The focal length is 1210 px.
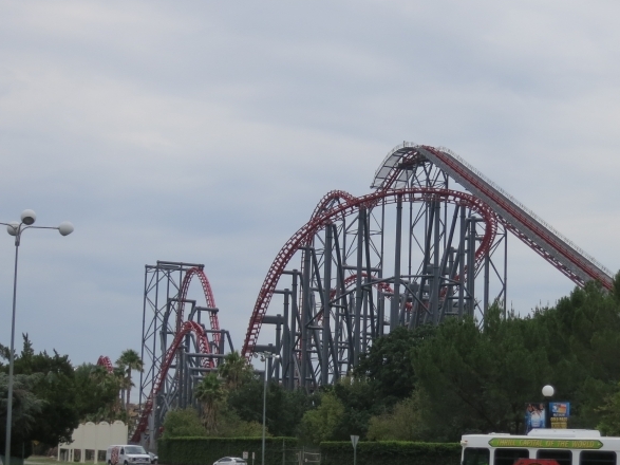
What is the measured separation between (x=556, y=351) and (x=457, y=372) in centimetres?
518

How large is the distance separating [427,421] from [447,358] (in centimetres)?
440

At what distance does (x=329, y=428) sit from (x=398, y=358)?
21.0ft

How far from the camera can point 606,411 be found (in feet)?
148

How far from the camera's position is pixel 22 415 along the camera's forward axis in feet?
190

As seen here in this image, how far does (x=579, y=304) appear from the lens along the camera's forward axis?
59.5m

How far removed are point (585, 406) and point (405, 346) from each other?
30009mm

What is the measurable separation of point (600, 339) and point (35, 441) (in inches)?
1252

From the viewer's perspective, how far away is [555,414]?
37611 millimetres

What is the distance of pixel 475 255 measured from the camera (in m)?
71.3

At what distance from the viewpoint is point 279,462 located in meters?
78.6

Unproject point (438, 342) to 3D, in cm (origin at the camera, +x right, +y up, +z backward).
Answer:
(660, -565, -6173)

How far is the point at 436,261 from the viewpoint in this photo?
237ft

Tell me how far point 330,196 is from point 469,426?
21.8 metres

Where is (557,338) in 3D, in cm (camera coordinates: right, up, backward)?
(1259, -540, -6128)

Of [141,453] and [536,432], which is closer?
[536,432]

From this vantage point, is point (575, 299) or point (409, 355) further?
point (409, 355)

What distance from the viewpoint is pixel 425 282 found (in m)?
77.6

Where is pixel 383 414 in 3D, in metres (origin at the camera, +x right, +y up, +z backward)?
(4.71, -11.60, -76.67)

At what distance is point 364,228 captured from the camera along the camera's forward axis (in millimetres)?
74267

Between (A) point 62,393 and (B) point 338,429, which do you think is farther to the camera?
(B) point 338,429

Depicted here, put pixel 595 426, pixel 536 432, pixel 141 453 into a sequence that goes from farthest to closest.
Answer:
pixel 141 453 → pixel 595 426 → pixel 536 432

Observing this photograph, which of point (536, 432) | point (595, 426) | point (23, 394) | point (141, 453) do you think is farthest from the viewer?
point (141, 453)
